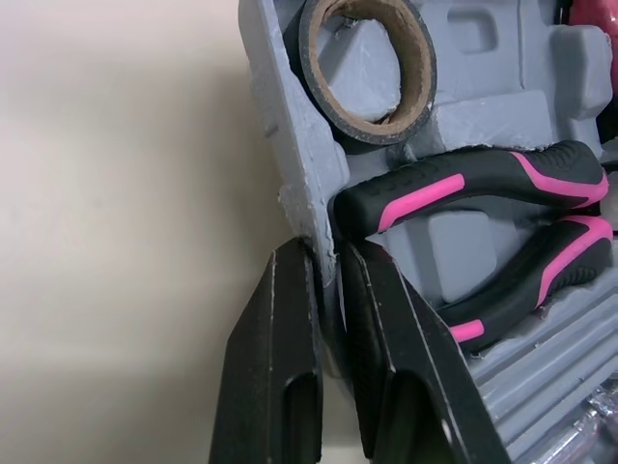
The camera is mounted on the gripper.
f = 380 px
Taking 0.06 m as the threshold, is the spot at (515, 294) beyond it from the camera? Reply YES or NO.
YES
